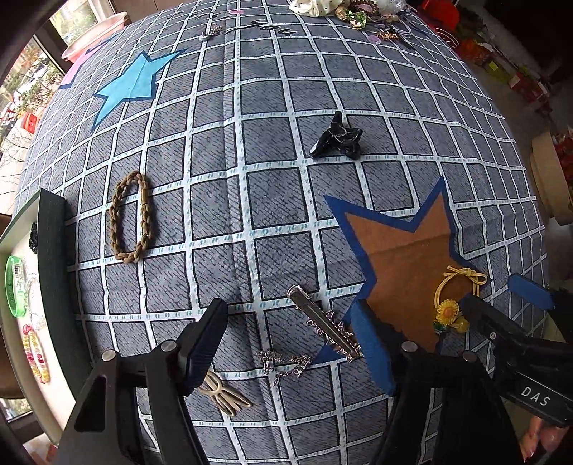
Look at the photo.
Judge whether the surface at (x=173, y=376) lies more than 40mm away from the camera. yes
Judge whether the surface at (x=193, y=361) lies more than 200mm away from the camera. no
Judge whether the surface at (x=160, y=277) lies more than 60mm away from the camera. yes
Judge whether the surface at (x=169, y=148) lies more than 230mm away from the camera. no
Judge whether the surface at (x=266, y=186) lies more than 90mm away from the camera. yes
